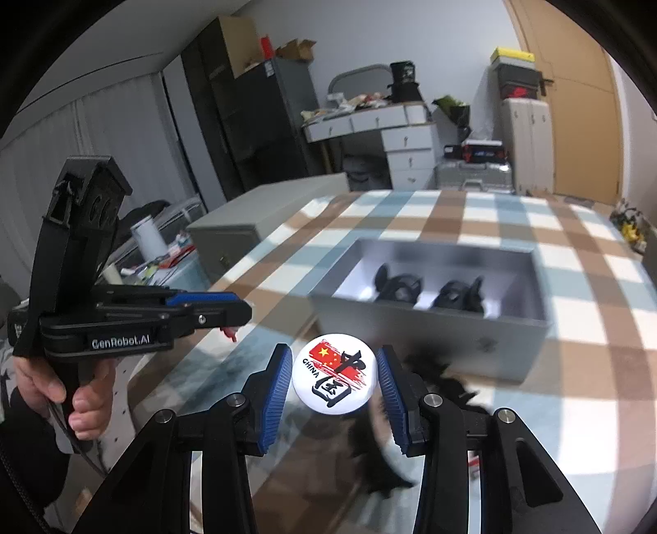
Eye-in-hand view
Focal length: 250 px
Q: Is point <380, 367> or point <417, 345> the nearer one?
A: Point <380, 367>
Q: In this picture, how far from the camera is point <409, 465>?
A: 13.0 centimeters
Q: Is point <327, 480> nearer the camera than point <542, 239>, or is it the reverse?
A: Point <327, 480>
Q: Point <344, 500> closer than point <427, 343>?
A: Yes
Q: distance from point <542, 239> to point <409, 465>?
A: 36.2 centimeters
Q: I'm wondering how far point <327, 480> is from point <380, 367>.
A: 9.8 centimeters
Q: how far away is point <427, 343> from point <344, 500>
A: 12.5 centimeters
